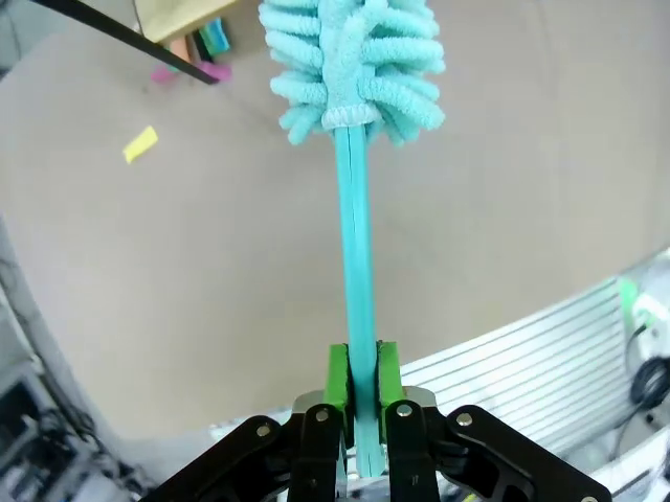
camera to the spot at (421, 470) longer than camera to the spot at (625, 395)? nope
camera to the spot at (470, 103) longer than camera to the spot at (196, 425)? nope
camera to the spot at (488, 407) longer than camera to the spot at (154, 284)? yep
What distance separates the spot at (460, 143) from the camera? roughly 15.4 inches
Between the spot at (625, 395) and the spot at (488, 407), how far is it? roughly 14.8 inches
